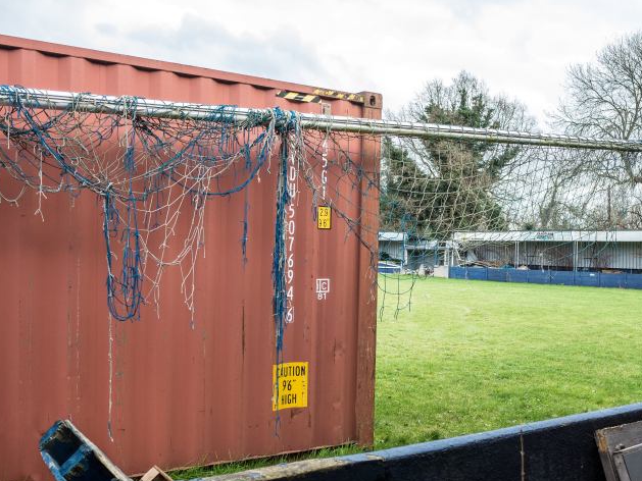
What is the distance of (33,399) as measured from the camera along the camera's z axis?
456cm

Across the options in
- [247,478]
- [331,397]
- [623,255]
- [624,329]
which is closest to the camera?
[247,478]

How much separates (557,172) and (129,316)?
493 centimetres

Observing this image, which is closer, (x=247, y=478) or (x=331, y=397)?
(x=247, y=478)

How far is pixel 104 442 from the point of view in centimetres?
472

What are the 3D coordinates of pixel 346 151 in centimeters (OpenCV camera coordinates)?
(24, -80, 554)

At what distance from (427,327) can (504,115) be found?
1281 cm

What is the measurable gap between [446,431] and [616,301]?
18629 millimetres

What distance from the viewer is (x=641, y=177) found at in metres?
8.09

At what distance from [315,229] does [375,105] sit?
52.1 inches

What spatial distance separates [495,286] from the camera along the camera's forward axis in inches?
1188

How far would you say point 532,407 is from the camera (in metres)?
7.08

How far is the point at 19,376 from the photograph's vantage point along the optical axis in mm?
4529

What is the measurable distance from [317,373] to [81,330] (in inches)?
77.5

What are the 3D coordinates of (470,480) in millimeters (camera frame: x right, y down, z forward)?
(639, 1033, 2531)

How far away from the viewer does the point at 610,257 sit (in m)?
30.8

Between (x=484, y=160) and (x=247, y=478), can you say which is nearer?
(x=247, y=478)

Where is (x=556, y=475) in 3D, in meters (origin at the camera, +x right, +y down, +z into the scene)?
(1.13, 1.13, 2.79)

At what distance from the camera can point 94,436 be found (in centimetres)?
468

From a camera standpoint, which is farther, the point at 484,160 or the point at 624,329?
the point at 624,329

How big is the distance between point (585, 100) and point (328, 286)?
97.0ft

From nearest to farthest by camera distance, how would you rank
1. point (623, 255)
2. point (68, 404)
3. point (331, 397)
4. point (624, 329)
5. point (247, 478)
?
point (247, 478)
point (68, 404)
point (331, 397)
point (624, 329)
point (623, 255)

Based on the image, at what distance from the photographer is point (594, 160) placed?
23.5 ft
